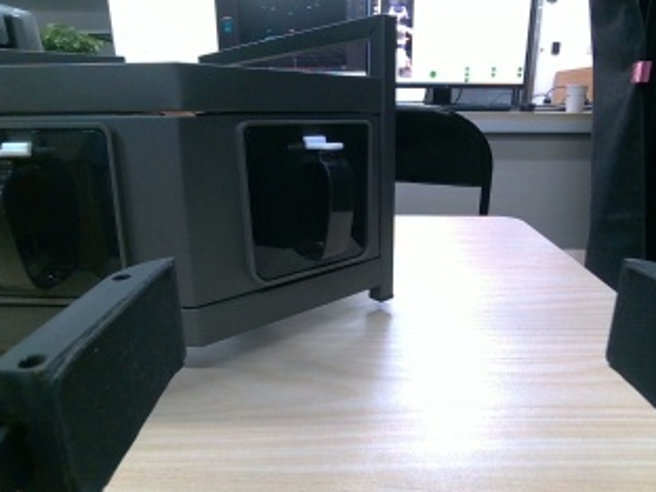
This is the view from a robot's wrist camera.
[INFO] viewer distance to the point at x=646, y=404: 19.5 centimetres
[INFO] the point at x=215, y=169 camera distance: 20.4 centimetres
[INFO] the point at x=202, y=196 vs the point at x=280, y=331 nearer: the point at x=202, y=196
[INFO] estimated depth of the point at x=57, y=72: 19.9 centimetres
